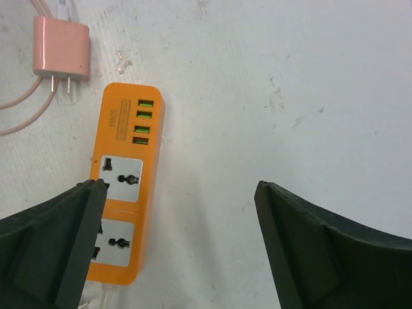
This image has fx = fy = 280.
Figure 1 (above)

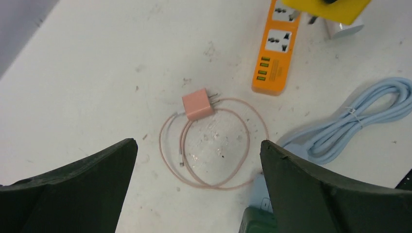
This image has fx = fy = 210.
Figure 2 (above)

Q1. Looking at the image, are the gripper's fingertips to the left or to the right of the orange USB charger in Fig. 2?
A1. left

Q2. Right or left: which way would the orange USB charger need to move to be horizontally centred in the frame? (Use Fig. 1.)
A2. right

